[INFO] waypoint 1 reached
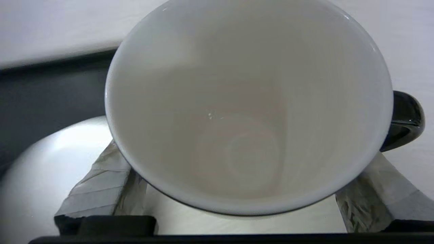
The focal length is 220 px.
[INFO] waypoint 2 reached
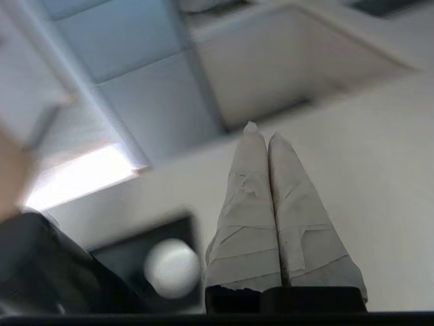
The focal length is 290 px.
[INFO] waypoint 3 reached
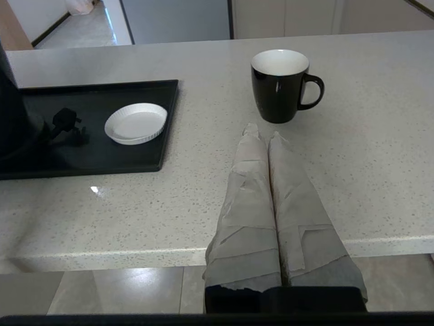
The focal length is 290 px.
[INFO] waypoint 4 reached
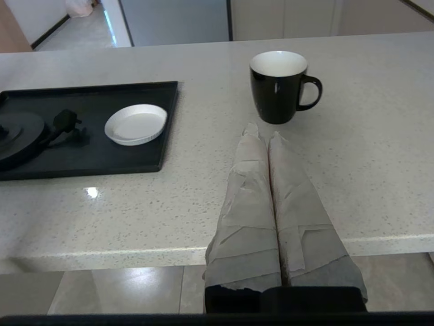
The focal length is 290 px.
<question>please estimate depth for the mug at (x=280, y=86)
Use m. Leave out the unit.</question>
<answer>0.427</answer>
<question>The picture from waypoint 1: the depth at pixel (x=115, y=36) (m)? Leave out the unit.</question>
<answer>0.257</answer>
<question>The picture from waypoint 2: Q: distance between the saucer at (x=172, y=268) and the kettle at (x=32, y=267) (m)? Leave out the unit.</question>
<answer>0.230</answer>
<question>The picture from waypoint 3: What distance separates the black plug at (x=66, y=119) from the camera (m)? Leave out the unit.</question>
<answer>0.482</answer>
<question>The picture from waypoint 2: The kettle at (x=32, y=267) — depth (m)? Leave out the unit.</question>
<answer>0.442</answer>
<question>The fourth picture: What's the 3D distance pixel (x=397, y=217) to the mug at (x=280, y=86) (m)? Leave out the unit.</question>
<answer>0.238</answer>
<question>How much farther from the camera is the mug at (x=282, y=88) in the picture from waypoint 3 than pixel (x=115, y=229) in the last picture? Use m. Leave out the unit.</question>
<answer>0.061</answer>
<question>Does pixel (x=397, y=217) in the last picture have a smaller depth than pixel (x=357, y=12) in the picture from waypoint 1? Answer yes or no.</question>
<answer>no</answer>
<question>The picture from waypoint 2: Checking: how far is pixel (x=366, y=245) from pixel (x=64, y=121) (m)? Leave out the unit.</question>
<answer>3.548</answer>
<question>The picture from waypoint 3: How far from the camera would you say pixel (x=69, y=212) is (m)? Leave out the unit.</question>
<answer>0.386</answer>
